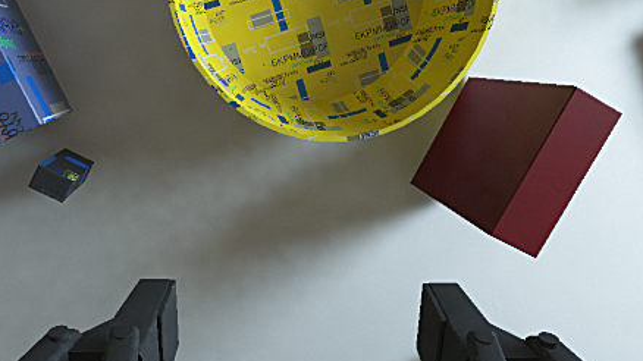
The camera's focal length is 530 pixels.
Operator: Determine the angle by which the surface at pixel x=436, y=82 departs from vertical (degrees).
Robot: 4
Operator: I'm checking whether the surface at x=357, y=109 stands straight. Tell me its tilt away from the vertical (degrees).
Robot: 17
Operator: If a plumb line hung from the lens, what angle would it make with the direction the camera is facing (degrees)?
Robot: 17
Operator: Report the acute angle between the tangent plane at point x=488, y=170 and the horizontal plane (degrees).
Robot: 90
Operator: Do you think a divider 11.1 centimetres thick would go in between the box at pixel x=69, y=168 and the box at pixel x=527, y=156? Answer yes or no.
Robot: Yes.
